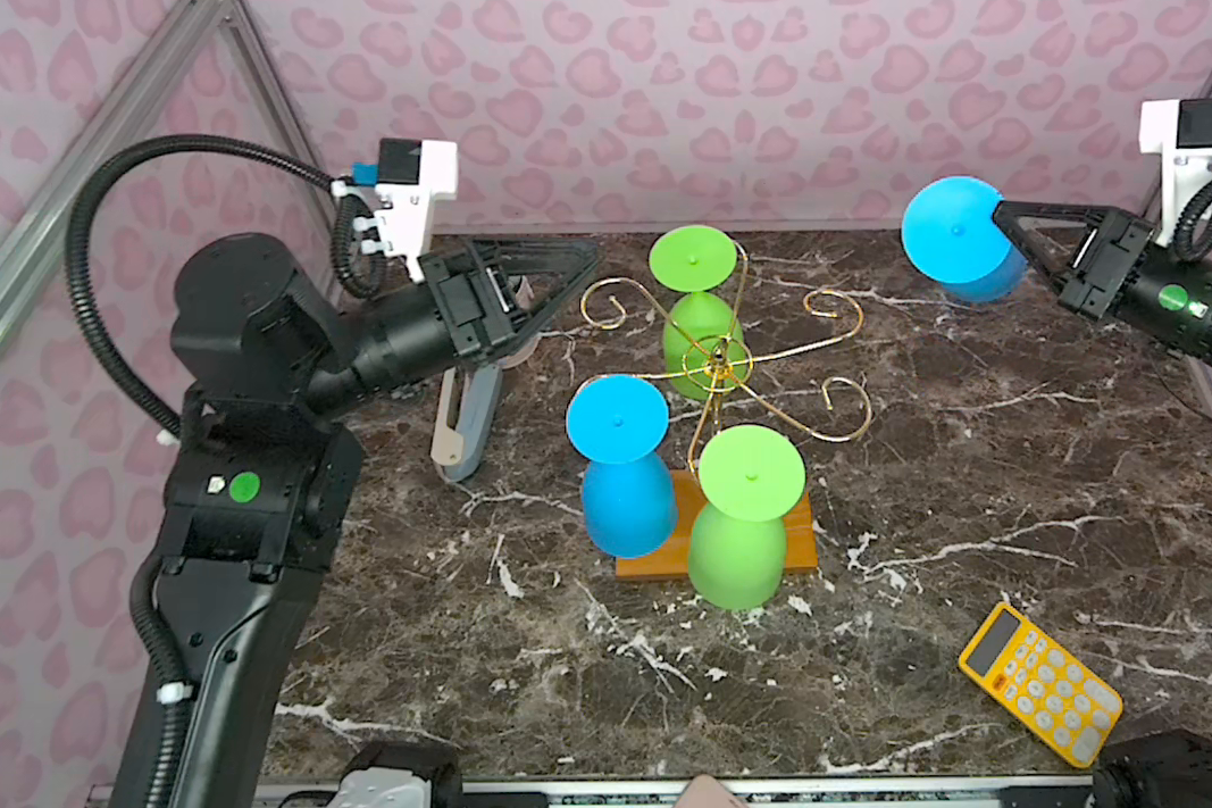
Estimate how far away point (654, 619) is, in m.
0.878
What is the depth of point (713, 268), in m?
0.724
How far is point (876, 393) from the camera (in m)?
1.049
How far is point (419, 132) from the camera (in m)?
1.132
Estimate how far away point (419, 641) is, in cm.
86.8
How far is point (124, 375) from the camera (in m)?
0.432
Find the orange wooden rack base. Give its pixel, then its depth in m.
(800, 534), 0.918 m
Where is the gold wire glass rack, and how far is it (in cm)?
(725, 361), 68.7 cm
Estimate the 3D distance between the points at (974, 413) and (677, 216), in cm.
49.0
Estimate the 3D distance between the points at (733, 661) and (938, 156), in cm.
70.9
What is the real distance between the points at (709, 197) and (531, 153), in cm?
25.5
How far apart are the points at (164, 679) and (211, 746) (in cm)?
3.8
